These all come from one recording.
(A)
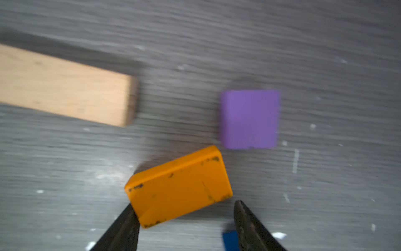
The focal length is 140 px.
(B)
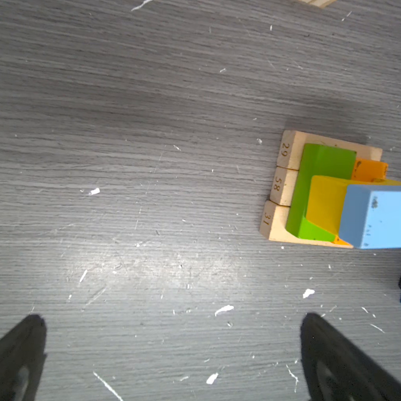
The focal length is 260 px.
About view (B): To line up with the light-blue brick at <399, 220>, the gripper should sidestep right.
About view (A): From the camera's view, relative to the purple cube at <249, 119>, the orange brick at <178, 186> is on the left.
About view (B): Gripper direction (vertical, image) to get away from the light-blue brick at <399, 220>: down.
